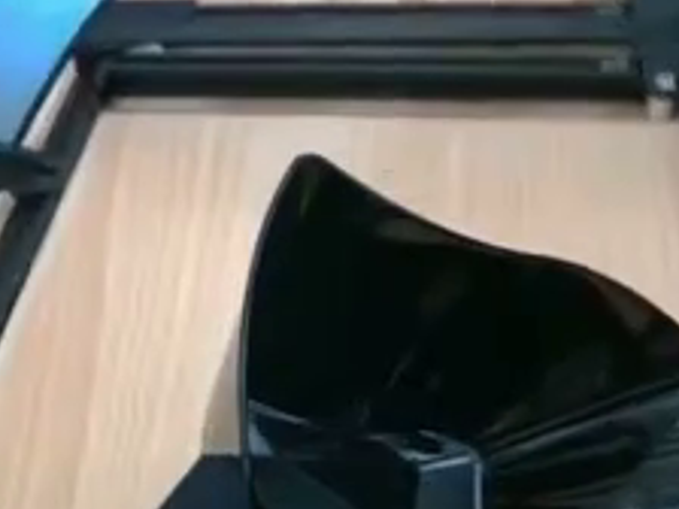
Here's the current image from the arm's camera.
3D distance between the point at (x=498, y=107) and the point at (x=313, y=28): 4.8 inches
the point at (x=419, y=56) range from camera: 23.1 inches
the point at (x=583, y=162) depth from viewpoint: 21.3 inches
